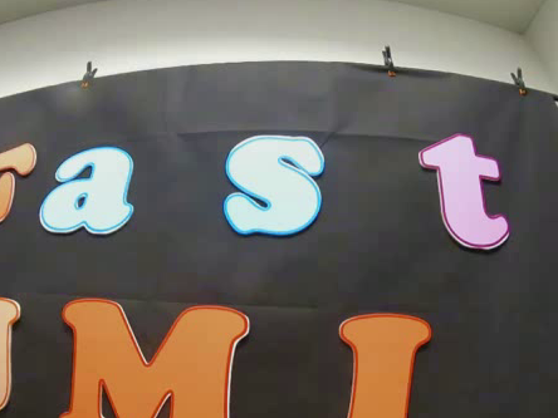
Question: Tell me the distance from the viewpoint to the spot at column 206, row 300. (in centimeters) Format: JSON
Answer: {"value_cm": 68.2}

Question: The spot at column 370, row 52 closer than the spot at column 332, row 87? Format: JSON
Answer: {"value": false}

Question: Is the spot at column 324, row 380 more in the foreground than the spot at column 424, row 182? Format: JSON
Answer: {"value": true}

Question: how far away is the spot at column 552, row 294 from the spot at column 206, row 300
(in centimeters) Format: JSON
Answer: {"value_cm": 69.0}

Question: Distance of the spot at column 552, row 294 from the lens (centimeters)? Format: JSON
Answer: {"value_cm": 66.7}

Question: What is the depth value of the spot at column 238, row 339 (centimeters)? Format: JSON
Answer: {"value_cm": 65.0}

